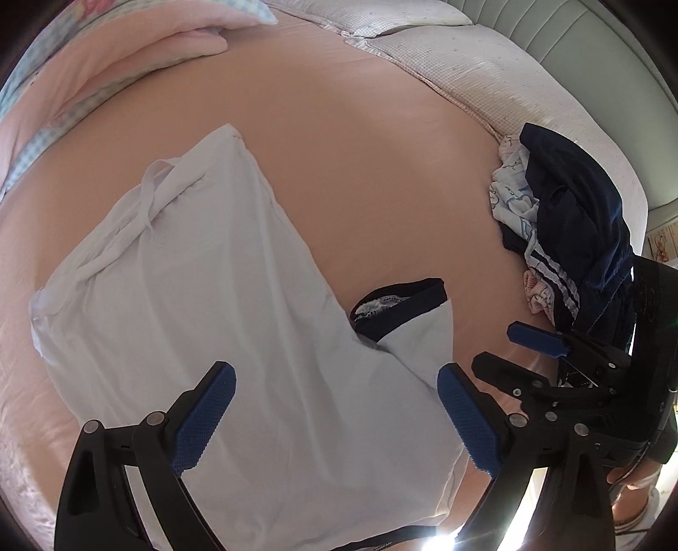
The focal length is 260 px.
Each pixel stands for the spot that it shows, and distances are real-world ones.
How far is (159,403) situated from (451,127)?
481 mm

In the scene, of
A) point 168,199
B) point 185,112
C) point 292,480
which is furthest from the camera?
point 185,112

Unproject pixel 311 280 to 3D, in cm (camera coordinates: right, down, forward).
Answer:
(-2.0, -0.7, 21.5)

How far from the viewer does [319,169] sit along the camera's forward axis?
25.2 cm

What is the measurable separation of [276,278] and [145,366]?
0.15 metres

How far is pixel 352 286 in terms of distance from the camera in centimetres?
22.7

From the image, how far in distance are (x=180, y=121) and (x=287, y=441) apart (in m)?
0.40

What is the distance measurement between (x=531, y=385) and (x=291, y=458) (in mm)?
184

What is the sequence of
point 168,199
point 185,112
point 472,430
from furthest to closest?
point 185,112 → point 168,199 → point 472,430

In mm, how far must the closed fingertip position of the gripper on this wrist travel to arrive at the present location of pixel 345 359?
64

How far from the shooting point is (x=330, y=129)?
0.879 feet

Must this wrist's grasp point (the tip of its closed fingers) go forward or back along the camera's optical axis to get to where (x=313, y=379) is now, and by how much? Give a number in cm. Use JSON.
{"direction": "forward", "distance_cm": 6.0}

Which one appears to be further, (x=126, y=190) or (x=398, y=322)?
(x=126, y=190)

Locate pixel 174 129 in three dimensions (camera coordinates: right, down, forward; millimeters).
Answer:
(-214, -212, 250)

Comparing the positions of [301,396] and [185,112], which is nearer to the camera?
[301,396]

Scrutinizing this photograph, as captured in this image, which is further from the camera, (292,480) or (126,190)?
(126,190)

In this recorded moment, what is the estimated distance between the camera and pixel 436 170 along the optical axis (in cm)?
27.1

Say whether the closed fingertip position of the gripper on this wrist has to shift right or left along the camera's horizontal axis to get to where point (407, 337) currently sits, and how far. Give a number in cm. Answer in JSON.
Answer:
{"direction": "right", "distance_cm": 5.1}

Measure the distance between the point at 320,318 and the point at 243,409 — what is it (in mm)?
99

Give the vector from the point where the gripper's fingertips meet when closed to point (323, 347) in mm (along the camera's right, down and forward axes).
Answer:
(-9, 9, 66)

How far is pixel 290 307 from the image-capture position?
204 millimetres

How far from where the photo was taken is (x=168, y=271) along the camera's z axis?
0.676 feet

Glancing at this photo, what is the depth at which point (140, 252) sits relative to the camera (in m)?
0.20

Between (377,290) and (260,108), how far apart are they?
273 millimetres

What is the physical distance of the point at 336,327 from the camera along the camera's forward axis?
20.4 cm

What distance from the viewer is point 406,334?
0.18 m

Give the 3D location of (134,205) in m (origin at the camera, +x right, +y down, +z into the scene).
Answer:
(-0.217, -0.091, 0.211)
